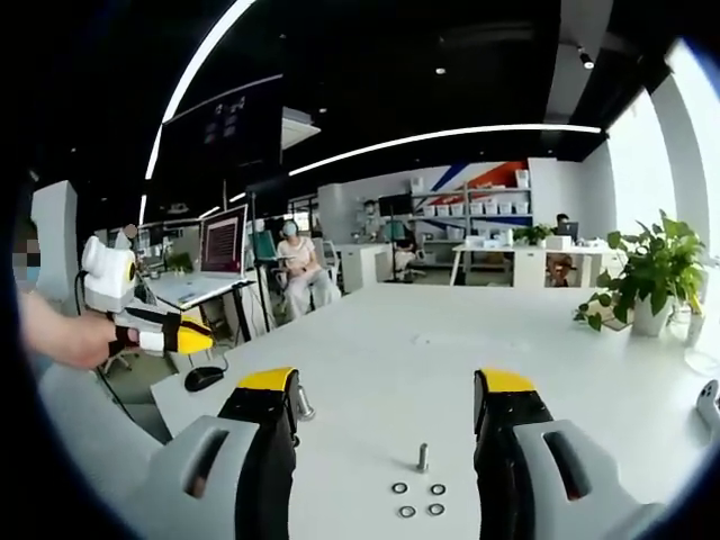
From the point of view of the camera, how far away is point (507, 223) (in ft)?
17.478

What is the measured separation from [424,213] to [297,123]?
13.652 ft

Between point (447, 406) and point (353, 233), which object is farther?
point (353, 233)

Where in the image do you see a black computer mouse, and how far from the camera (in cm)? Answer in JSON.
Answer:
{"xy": [205, 378], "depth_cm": 38.4}

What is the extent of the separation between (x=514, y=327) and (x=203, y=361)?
898 mm

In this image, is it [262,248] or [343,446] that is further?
[262,248]

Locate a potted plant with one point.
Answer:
(647, 277)

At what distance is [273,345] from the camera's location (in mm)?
609

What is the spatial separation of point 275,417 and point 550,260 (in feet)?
16.205

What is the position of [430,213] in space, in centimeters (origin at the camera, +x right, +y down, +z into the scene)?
(134.4, -152.4, 607.8)

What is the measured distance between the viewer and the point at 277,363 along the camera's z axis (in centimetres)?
51.6

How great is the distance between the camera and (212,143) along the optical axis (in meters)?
0.569

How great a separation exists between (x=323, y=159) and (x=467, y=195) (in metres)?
3.636

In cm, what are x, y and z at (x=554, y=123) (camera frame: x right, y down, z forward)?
(333.3, -282.3, 296.8)

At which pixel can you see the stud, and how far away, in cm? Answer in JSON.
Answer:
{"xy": [423, 456], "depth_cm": 21.3}

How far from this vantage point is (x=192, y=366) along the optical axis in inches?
17.95

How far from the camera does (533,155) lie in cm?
465.8

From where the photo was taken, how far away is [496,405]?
0.230 ft

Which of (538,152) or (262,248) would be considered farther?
(538,152)

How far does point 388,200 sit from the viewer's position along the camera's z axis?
4.764m

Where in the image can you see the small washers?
(437,510)
